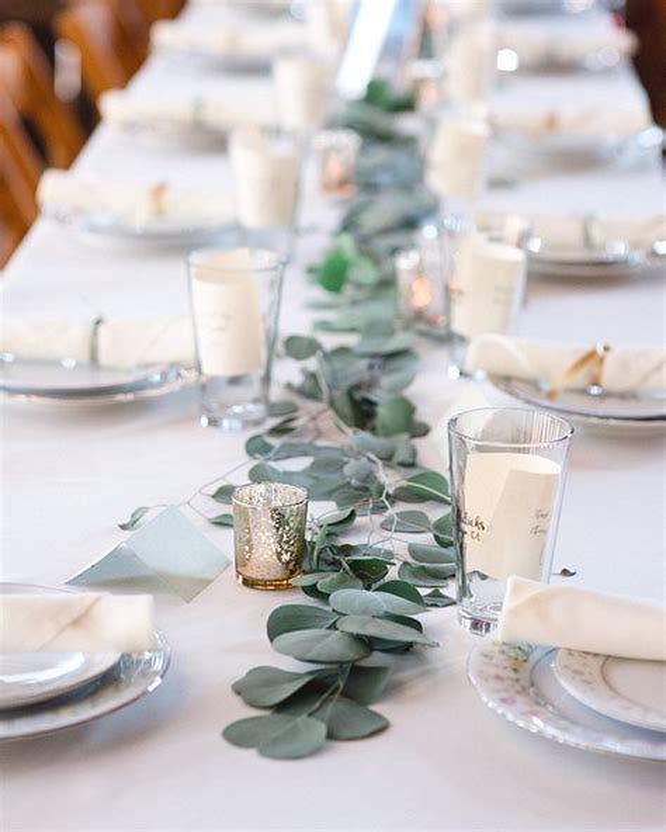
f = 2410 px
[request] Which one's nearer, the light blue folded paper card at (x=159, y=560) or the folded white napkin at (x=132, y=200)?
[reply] The light blue folded paper card.
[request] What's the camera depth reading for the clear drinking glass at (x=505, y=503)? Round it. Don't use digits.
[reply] One hundred seventy-four centimetres.
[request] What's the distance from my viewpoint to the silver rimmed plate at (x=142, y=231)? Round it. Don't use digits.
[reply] Two hundred seventy-eight centimetres.
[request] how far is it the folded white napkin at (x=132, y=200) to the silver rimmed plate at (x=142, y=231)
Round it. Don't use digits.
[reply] Eleven centimetres.
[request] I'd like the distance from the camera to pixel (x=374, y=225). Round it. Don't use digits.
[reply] Two hundred eighty-nine centimetres.
